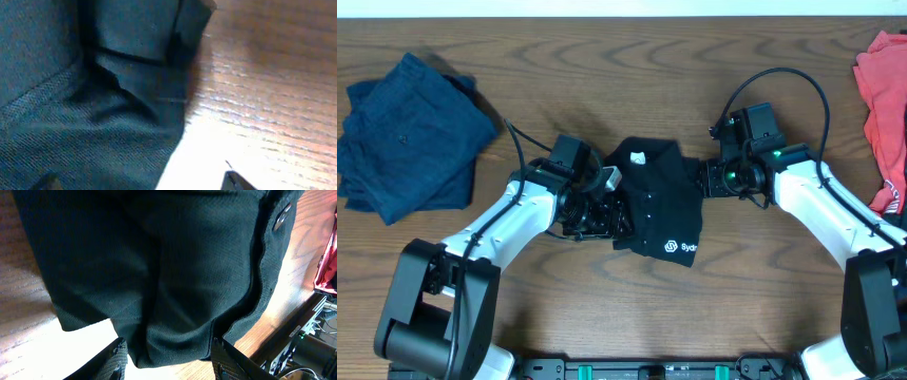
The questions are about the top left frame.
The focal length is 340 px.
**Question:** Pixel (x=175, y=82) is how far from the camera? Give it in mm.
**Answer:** Around 137 millimetres

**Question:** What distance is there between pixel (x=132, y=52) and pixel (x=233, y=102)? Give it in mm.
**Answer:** Around 46 millimetres

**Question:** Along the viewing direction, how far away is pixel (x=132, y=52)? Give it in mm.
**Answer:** Around 134 millimetres

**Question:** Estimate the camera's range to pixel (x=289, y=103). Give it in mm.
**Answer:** Around 137 millimetres

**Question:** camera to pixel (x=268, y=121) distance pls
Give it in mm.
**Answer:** Around 140 millimetres

